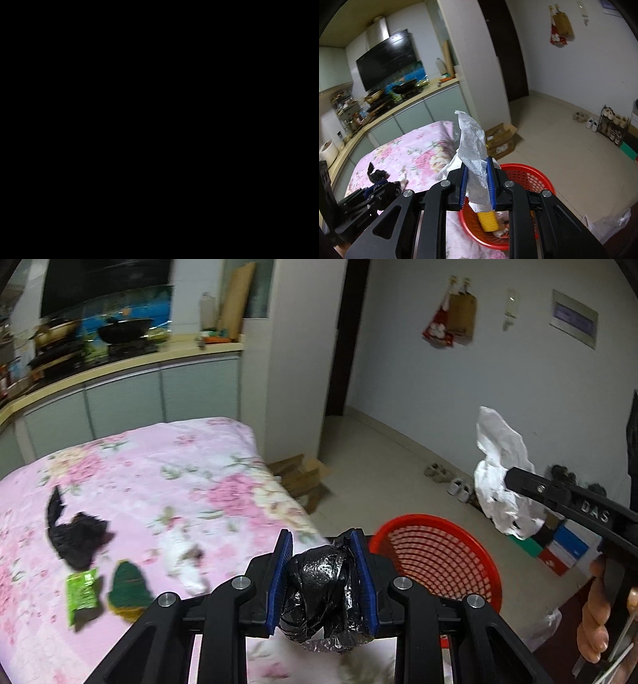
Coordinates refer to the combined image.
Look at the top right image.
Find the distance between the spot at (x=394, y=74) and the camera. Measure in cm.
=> 124.7 centimetres
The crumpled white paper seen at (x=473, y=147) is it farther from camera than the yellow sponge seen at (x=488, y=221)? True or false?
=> false
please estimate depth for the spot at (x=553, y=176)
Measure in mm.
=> 812 millimetres
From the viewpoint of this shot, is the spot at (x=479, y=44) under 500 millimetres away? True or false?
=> false
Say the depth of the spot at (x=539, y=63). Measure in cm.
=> 159.1 centimetres
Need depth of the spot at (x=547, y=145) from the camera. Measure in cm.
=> 110.2 centimetres
